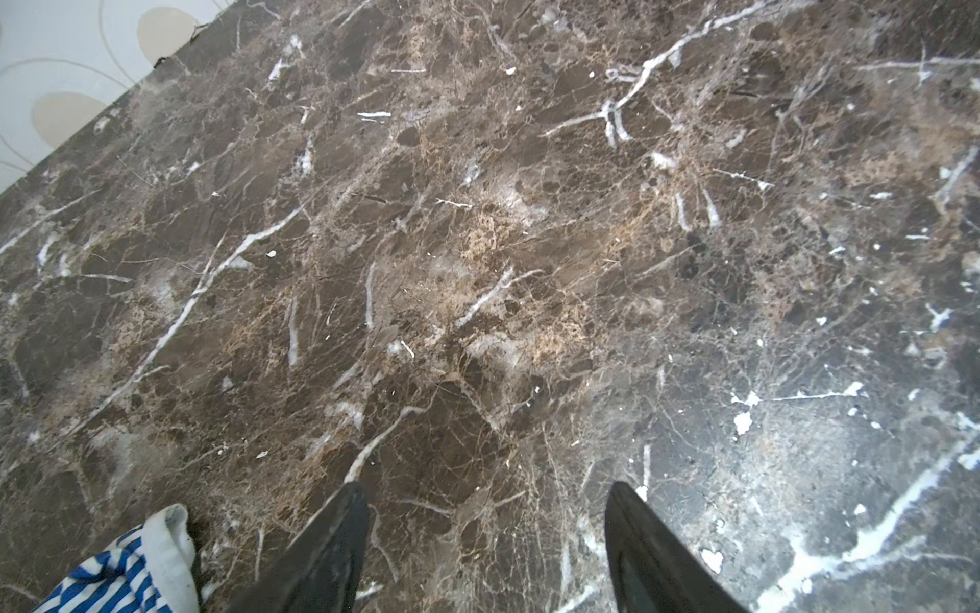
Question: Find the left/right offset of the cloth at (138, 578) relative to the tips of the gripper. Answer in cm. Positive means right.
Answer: -18.2

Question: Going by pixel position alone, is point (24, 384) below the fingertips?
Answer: no

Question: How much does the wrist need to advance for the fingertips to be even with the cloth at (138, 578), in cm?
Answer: 3.7

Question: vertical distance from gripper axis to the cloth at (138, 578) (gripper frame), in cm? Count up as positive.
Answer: -11.1

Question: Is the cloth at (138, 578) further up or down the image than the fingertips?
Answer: down

